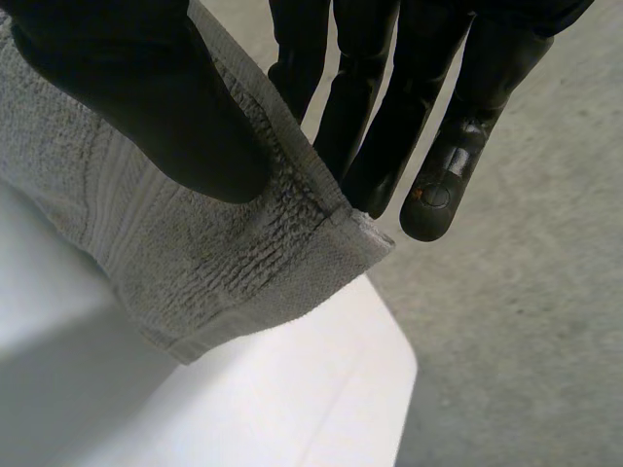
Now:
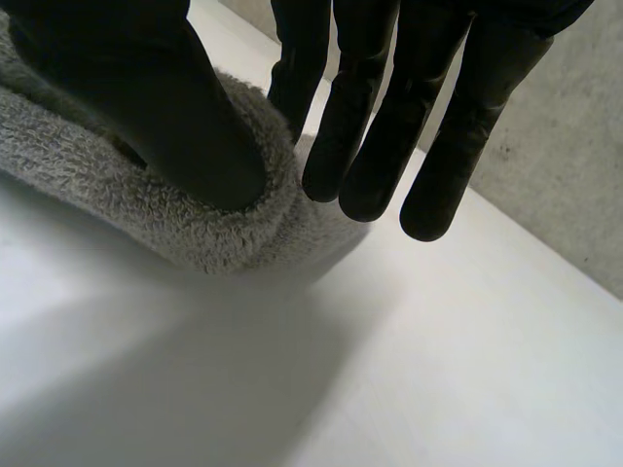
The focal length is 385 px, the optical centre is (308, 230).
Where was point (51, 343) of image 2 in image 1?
out of view
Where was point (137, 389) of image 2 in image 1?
out of view
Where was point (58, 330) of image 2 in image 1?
out of view
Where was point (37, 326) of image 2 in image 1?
out of view
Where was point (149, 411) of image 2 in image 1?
out of view
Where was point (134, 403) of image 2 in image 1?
out of view
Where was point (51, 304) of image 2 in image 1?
out of view
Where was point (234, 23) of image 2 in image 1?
out of view
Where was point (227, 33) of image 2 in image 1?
out of view
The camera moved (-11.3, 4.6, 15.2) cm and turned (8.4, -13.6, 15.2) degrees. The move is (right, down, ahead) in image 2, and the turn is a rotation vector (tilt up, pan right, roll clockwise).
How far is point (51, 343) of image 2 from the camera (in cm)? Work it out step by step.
In image 1: out of view, so can't triangulate
Depth ≈ 16.2 cm
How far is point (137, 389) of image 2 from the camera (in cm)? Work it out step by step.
In image 1: out of view, so can't triangulate
Depth ≈ 16.5 cm
